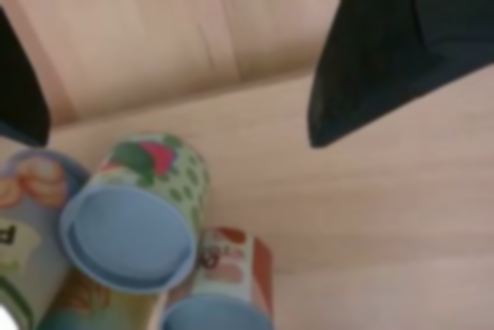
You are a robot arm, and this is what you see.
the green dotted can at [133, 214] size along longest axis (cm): 8
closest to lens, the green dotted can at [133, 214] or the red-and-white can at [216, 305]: green dotted can
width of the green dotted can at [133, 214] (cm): 6
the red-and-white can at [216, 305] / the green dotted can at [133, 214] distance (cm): 7
